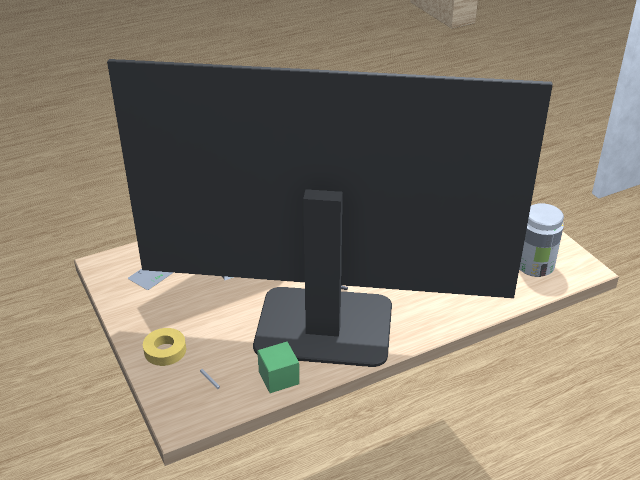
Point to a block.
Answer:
(278, 367)

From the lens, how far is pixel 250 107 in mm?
1183

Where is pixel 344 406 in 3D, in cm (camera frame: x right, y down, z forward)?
(7.0, 47.7, 243.0)

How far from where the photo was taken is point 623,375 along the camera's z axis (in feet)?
8.279

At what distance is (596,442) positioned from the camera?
2325 millimetres

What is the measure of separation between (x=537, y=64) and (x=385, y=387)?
2.305m

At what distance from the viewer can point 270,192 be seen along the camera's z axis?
1.267 m

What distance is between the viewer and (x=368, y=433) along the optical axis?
2.352 meters

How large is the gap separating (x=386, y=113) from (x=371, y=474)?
134.1cm

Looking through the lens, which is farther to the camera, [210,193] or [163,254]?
[163,254]

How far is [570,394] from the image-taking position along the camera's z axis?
97.02 inches

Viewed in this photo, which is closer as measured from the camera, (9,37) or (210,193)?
(210,193)

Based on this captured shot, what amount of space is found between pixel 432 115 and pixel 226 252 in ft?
1.326

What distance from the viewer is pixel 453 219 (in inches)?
49.46

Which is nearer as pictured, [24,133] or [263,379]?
[263,379]

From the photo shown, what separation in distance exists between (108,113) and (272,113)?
278.6 centimetres

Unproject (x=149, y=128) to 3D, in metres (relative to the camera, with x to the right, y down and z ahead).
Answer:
(-0.246, -0.161, 1.224)

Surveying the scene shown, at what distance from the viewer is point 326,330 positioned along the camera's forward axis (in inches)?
54.63
